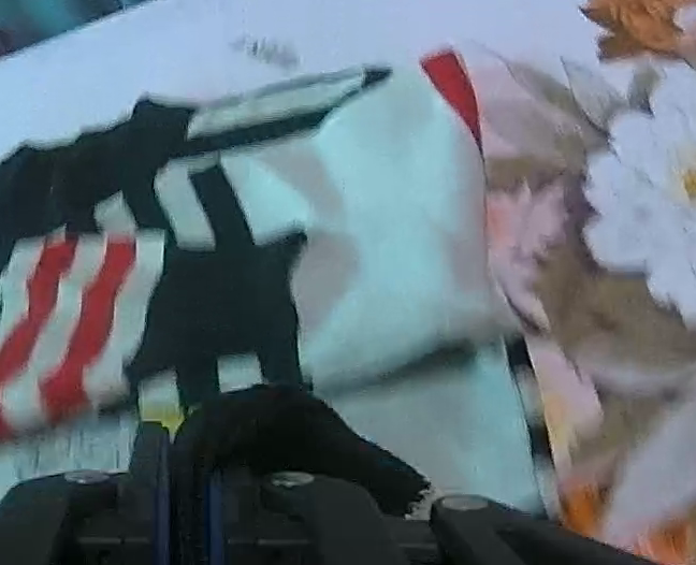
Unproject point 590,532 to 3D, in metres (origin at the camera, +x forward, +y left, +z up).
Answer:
(0.255, -0.085, -0.084)

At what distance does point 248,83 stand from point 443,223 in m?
0.209

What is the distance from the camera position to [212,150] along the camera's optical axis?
1.475 ft

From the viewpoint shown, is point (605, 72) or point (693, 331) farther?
point (605, 72)

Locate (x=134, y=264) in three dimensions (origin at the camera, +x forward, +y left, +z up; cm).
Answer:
(38.3, 10.4, 0.9)

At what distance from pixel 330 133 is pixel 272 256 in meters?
0.089

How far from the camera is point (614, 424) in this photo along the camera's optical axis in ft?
0.917

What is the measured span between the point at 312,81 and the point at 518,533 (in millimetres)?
405

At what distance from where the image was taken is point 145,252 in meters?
0.389

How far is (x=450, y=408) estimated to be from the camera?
29.3cm

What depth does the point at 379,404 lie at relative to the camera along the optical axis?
303mm

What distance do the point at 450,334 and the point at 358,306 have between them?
44mm

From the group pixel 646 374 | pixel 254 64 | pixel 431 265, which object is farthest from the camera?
pixel 254 64

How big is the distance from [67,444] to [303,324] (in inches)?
4.56

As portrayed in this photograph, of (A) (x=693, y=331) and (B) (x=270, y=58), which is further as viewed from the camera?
(B) (x=270, y=58)

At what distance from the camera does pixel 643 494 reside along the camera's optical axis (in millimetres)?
258

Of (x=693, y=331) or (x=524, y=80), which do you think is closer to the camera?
(x=693, y=331)

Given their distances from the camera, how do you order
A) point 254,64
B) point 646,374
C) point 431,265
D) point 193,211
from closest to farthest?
1. point 646,374
2. point 431,265
3. point 193,211
4. point 254,64

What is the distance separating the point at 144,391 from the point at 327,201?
0.407ft

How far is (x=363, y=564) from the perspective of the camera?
0.262 ft

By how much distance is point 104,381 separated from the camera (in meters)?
0.332

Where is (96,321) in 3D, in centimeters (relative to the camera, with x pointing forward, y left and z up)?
(36.1, 11.7, -1.9)

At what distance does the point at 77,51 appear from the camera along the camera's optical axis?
0.604 metres
